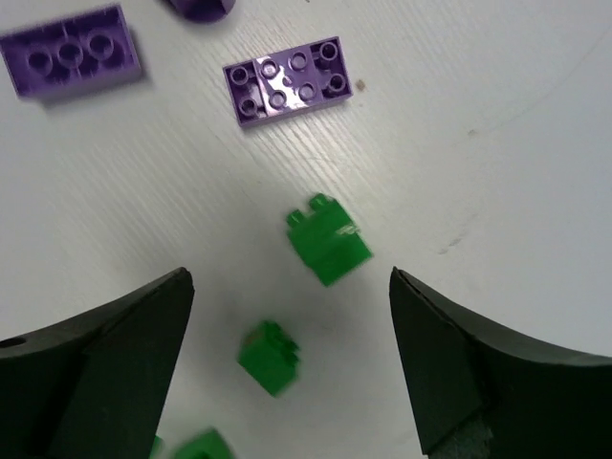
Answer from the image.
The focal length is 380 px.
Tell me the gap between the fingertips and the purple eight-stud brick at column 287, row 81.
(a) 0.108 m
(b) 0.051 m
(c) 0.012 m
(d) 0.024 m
a
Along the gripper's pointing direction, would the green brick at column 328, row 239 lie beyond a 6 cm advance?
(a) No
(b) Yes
a
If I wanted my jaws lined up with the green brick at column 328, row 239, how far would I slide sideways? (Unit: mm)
Right: 17 mm
